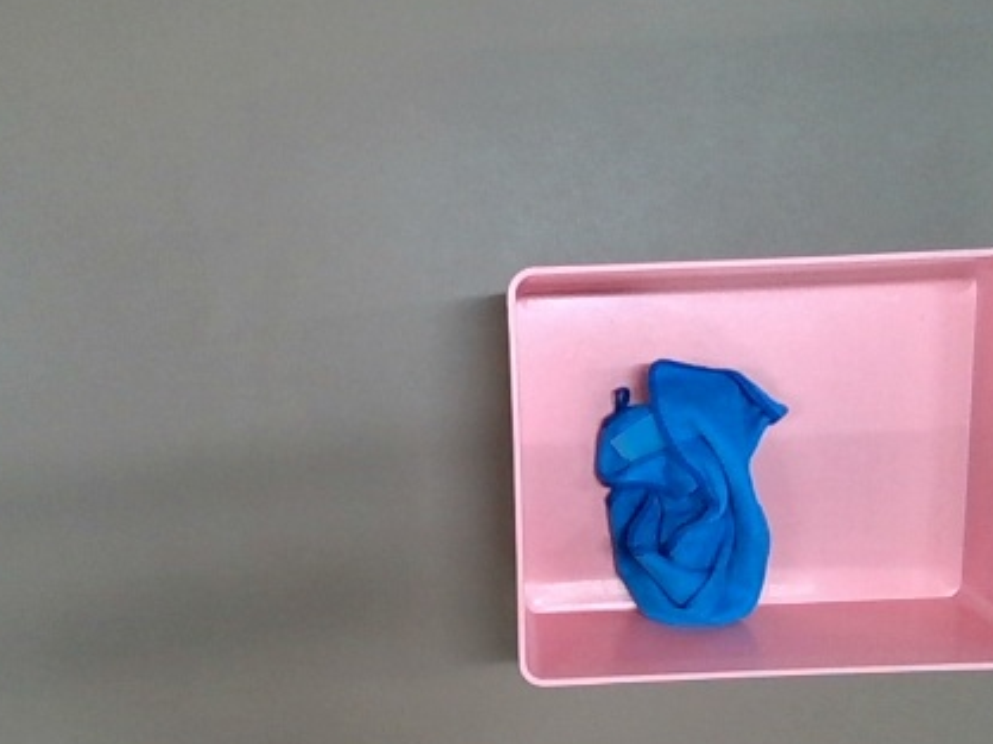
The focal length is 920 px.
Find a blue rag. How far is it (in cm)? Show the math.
Pixel: (675, 452)
Edges: (668, 621), (698, 366)
Apparent size = √((698 − 668)² + (621 − 366)²) = 257 px
Physical size ≈ 16.7 cm
Depth = focal length × physical size / apparent size = 920 × 16.7 / 257 = 59.8 cm
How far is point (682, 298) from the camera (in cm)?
59.4
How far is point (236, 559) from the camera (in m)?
0.630
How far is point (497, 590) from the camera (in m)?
0.629
